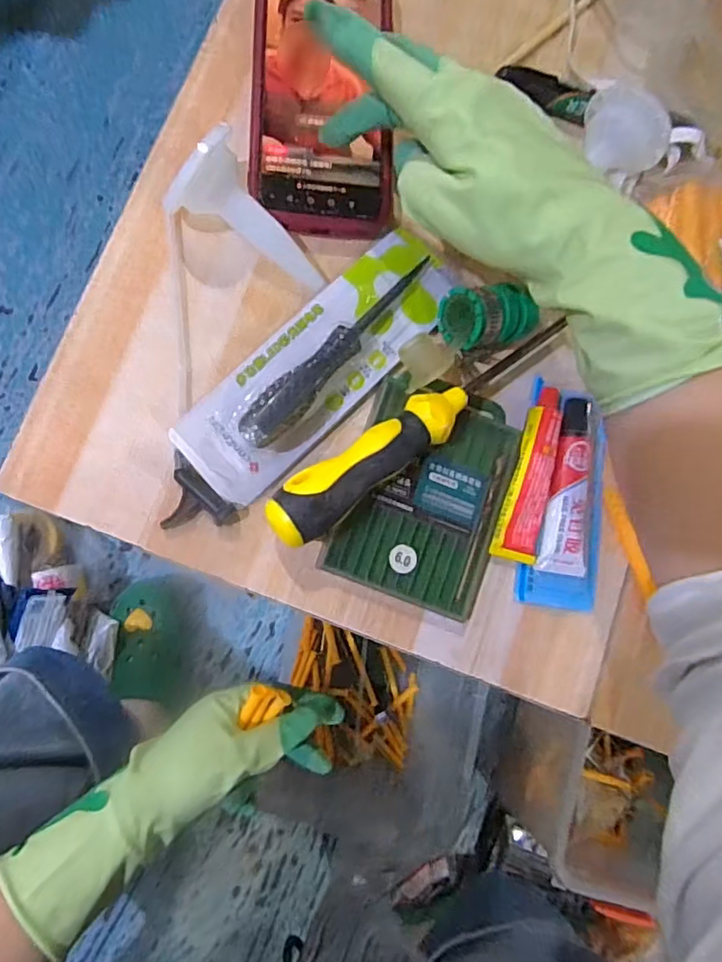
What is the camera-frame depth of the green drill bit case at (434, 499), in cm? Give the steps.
Edges: (476, 396), (399, 599)
Physical span across the view: about 11.9 cm
Span in pixels = sqrt((476 - 399)^2 + (599 - 396)^2) = 217 px
Focal length: about 570 px
Distance = focal length * physical span / span in pixels = 570 * 11.9 / 217 = 31.3 cm
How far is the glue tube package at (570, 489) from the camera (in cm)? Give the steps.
Edges: (576, 394), (553, 610)
Physical span across the view: about 12.2 cm
Span in pixels = sqrt((576 - 553)^2 + (610 - 394)^2) = 217 px
Distance = focal length * physical span / span in pixels = 570 * 12.2 / 217 = 32.0 cm
